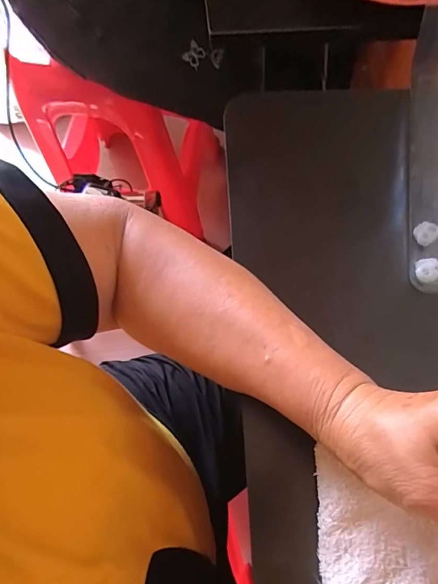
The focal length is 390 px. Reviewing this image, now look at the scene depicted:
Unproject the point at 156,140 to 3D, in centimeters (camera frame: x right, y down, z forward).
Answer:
(-13.8, -35.4, 112.7)

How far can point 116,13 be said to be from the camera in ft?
2.497

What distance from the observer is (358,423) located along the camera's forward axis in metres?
0.184

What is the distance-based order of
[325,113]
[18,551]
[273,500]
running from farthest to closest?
[325,113]
[273,500]
[18,551]

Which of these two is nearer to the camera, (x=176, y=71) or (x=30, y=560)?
(x=30, y=560)

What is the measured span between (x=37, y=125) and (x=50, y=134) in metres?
0.031

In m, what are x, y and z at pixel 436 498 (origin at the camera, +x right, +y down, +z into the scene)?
(0.090, 0.086, 0.138)

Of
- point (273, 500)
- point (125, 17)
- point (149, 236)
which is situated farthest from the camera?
point (125, 17)

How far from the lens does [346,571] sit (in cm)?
21.0

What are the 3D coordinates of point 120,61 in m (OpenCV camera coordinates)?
(-0.153, -0.377, 0.810)

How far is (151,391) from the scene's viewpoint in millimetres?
474

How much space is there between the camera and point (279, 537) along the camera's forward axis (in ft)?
0.806

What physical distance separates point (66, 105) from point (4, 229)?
86.9 cm

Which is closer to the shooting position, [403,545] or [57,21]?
[403,545]

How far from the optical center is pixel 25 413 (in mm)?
197

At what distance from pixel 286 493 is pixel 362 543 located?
2.47 inches

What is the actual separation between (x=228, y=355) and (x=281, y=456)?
0.313ft

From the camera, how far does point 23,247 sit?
0.765 feet

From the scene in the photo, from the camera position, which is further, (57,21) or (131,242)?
(57,21)

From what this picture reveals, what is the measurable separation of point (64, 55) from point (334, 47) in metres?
0.504

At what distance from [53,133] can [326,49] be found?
0.726 meters

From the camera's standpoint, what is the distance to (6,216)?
0.233 meters

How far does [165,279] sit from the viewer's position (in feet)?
0.921
